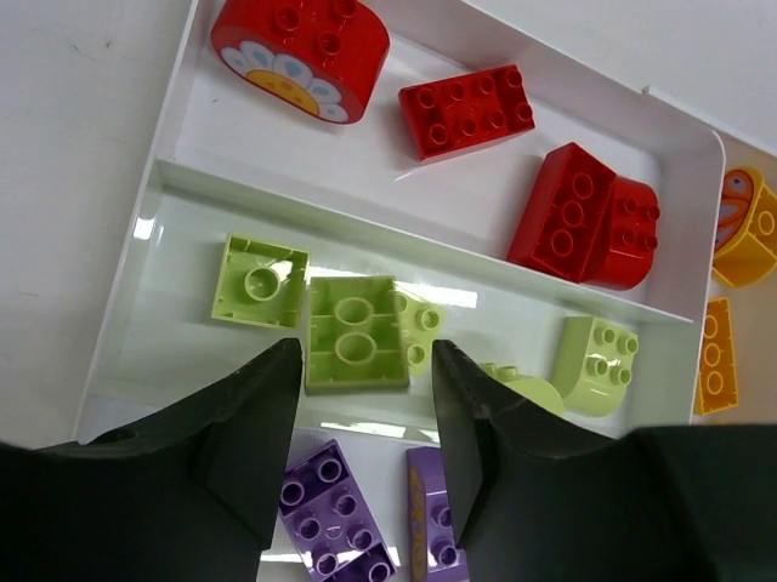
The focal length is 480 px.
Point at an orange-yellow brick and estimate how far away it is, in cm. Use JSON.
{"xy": [716, 391], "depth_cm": 26.7}
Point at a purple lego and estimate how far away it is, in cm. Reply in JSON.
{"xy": [328, 520], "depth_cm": 18.3}
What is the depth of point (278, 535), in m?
0.195
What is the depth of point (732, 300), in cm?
27.5
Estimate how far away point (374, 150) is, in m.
0.216
